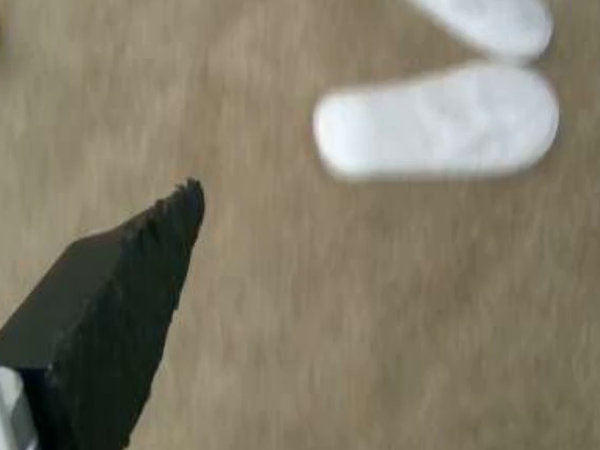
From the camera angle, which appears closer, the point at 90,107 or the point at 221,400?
the point at 221,400

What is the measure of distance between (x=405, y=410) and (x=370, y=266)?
117 millimetres

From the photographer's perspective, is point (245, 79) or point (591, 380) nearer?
point (591, 380)

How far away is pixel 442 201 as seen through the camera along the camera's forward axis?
567mm

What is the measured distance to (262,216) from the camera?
56.1cm

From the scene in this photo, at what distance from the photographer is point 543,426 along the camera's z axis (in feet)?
1.585

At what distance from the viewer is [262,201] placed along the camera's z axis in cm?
56.7

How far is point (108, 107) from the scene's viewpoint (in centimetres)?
60.7

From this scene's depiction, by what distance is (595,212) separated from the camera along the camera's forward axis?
561mm

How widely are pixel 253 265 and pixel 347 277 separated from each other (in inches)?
3.80

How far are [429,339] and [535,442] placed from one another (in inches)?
4.93

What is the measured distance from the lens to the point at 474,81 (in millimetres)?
617

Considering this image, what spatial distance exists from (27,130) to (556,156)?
60.2cm

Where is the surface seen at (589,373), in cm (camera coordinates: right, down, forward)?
(29.8, 11.6, 49.9)

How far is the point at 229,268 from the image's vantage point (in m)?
0.541

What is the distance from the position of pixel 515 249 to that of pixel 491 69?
18.6 centimetres

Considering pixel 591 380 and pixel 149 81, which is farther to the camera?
pixel 149 81

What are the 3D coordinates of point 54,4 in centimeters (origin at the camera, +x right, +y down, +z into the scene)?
(-29.1, -20.0, 65.5)

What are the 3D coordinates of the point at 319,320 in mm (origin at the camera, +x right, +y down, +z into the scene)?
(21, 71, 522)

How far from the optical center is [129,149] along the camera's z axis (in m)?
0.588

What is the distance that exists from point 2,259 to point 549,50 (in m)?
0.658
